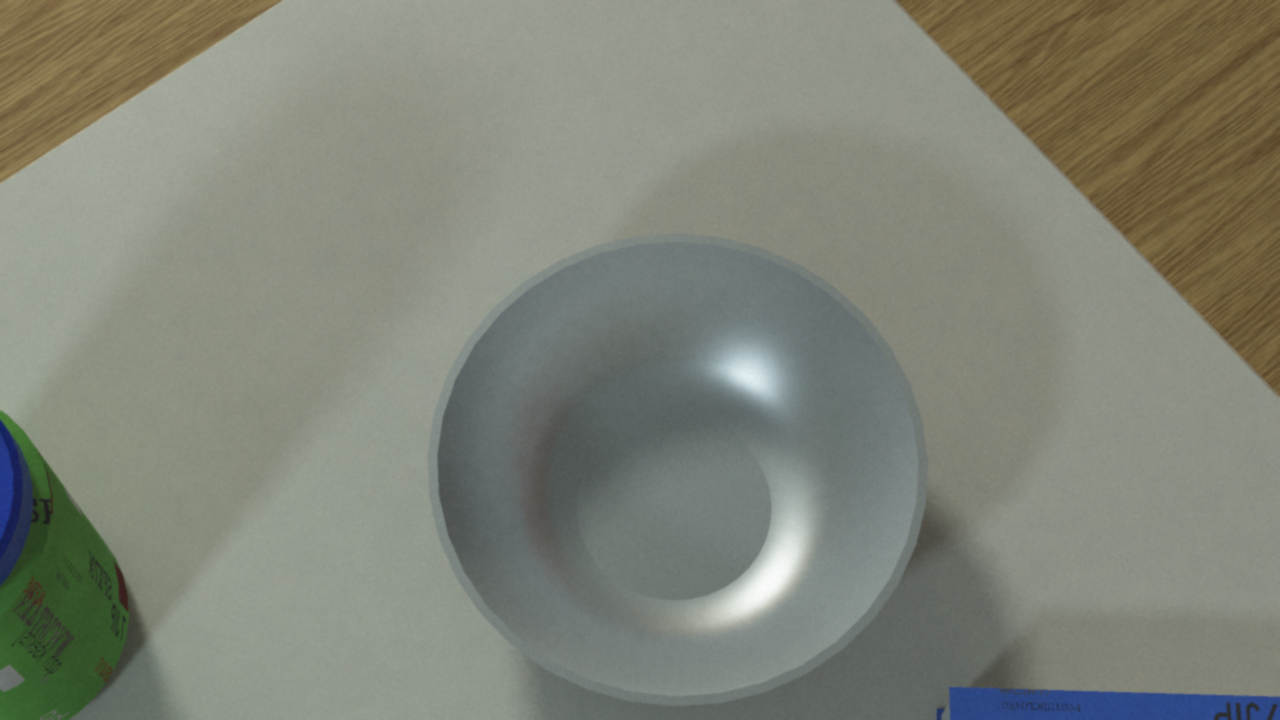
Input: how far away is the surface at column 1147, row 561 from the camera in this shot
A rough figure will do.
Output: Approx. 28 inches.
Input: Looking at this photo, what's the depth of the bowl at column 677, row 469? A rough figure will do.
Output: Approx. 28 inches.
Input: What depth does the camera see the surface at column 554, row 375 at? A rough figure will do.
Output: Approx. 28 inches.
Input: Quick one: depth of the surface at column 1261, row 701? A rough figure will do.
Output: Approx. 26 inches.
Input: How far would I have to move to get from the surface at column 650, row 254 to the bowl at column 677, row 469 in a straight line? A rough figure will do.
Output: Approx. 3 inches.
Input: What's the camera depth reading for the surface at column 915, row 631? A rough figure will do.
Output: Approx. 28 inches.
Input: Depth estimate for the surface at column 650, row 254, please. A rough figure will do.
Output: Approx. 28 inches.
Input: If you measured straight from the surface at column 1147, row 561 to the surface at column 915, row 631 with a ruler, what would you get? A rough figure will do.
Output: Approx. 3 inches.
